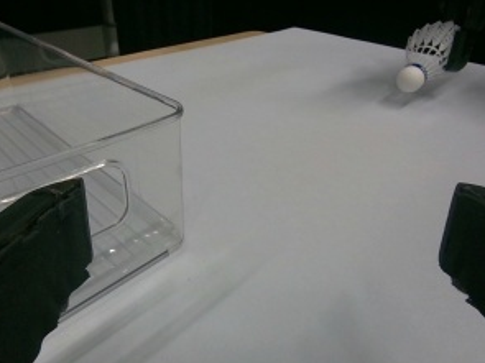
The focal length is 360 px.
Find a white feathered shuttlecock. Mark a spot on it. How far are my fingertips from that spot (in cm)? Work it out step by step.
Where the fingertips would meet: at (262, 204), depth ≈ 11.4 cm
White feathered shuttlecock: at (428, 45), depth ≈ 37.1 cm
Forward = object depth − fingertip depth = 37.1 − 11.4 = 25.7 cm
Right of the fingertips ≈ 19.6 cm
Down from the fingertips ≈ -15.0 cm
Distance = √(forward² + right² + down²) = √(25.7² + 19.6² + (-15.0)²) = 35.6 cm
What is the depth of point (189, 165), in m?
0.267
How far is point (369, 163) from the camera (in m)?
0.282
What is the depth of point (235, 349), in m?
0.149
